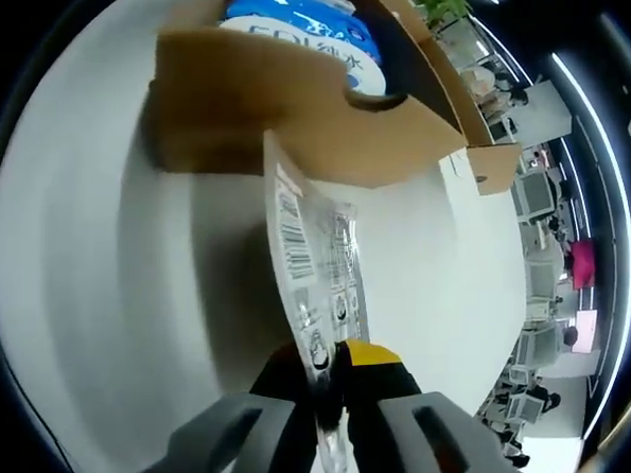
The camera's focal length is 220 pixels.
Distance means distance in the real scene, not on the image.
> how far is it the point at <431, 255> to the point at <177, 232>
roughly 22.7 centimeters
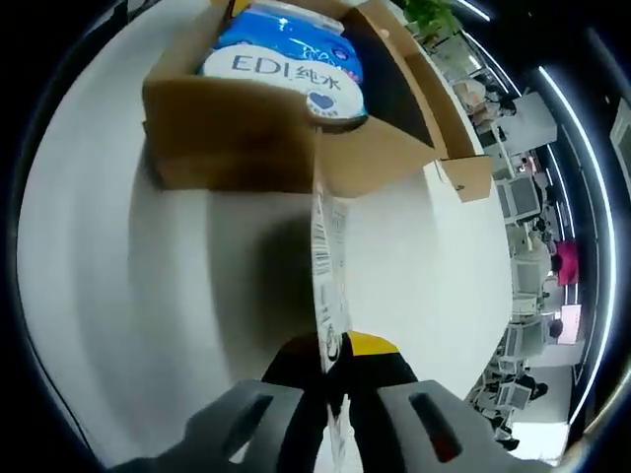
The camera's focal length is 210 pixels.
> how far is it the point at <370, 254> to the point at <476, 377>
roughly 45.9 centimeters
